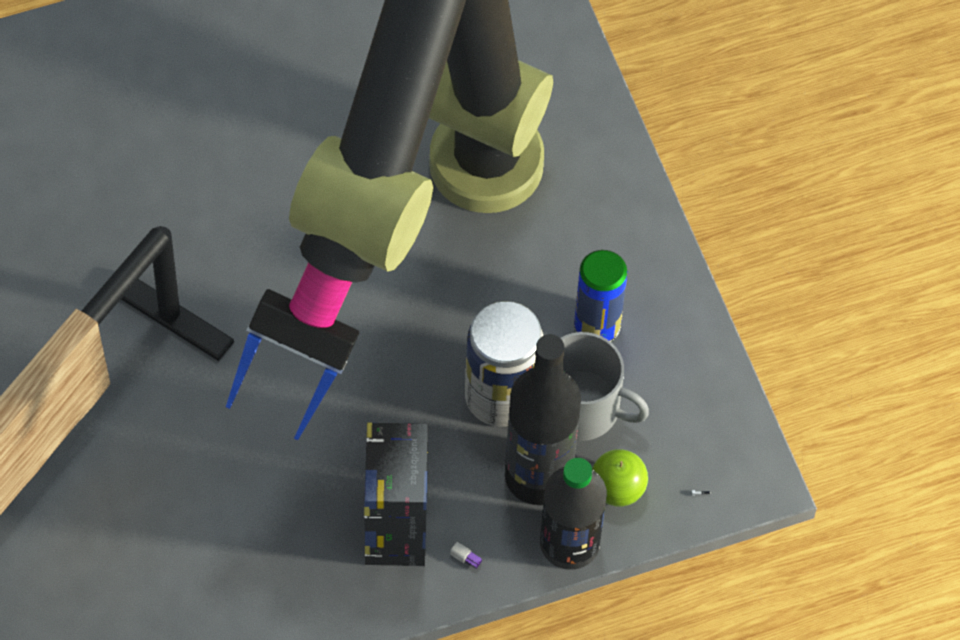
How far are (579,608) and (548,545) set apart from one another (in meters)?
1.04

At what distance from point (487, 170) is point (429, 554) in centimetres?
47.0

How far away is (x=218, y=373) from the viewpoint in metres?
3.77

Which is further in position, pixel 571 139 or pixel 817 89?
pixel 817 89

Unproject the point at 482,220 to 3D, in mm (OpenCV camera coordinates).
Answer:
(3, -116, 3879)

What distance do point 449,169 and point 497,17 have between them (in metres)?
0.40

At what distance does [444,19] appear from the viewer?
10.820 ft

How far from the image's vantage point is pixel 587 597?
467.2 cm

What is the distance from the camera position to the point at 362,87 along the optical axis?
3.32 metres

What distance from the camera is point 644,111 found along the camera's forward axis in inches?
199.28

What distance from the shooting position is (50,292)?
150.36 inches

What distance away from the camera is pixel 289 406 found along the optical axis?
375.6cm

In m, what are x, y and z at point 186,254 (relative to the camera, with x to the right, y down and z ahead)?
(-0.338, -0.076, 3.848)

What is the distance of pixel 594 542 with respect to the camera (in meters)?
3.63

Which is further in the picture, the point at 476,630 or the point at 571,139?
the point at 476,630

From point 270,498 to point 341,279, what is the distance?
426mm

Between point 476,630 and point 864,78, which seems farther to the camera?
point 864,78
